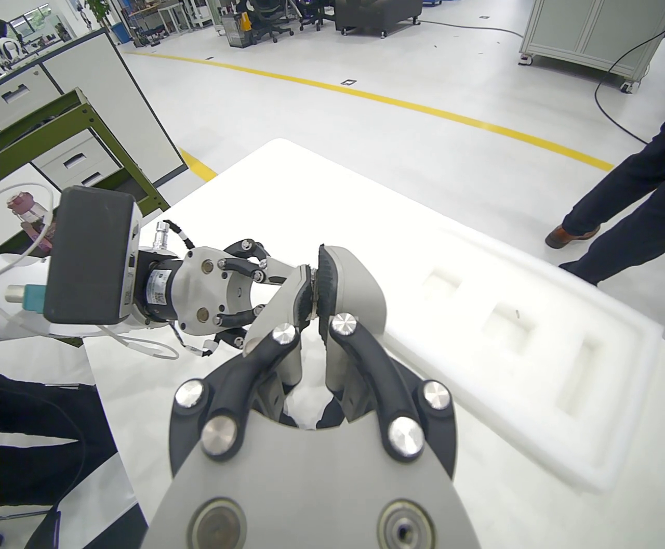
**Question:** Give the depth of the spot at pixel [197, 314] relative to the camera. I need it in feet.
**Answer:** About 0.7 feet.

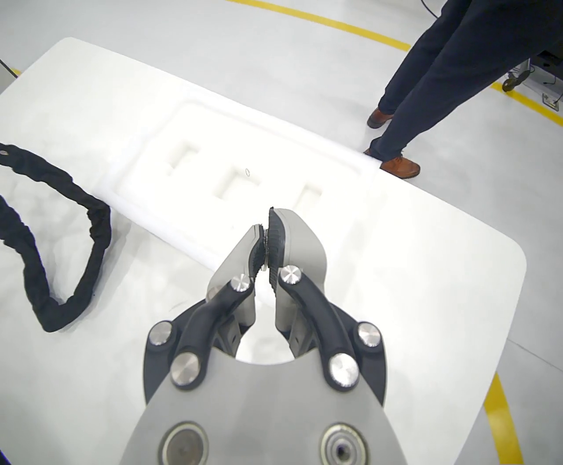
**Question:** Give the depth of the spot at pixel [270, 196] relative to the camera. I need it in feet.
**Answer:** About 0.8 feet.

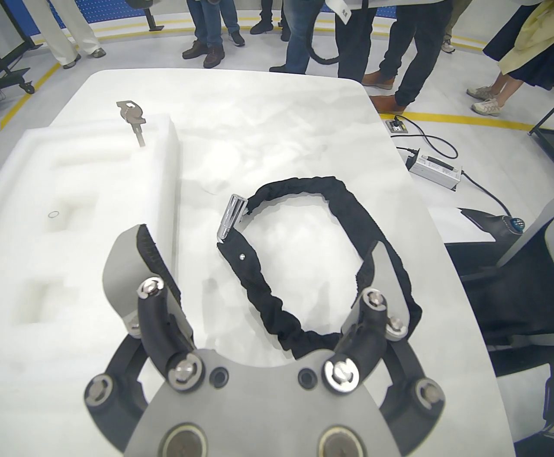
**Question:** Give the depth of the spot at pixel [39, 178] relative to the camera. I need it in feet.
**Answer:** About 0.8 feet.

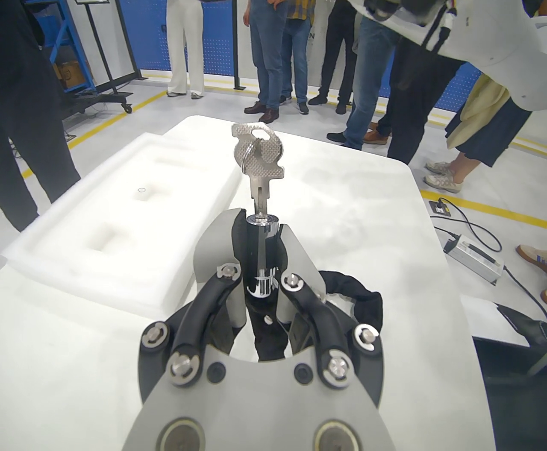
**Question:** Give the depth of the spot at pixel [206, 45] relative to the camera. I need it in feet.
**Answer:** About 8.4 feet.

